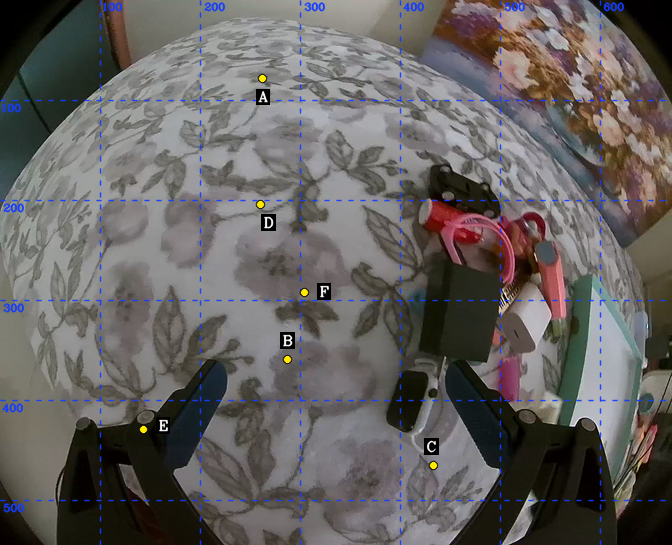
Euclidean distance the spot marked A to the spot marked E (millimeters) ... 353
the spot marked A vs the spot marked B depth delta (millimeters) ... 80
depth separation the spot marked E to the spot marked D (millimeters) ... 124
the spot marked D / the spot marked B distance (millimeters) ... 112
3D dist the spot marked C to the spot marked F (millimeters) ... 155
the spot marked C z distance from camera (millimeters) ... 141
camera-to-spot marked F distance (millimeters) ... 165
